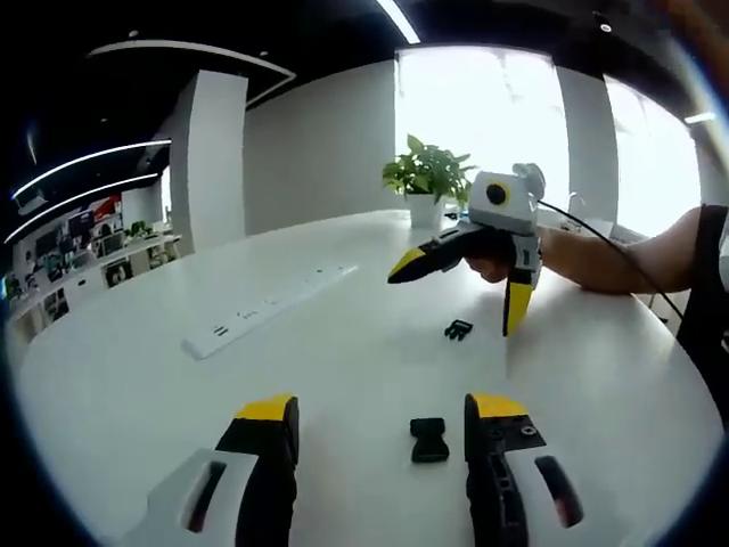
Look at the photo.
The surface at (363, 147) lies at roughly 222 centimetres from the camera.
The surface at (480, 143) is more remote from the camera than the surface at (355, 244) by 126 centimetres.
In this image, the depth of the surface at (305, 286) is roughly 32 centimetres.
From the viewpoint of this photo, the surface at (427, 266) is 24 centimetres away.
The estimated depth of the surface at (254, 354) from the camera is 18 centimetres.
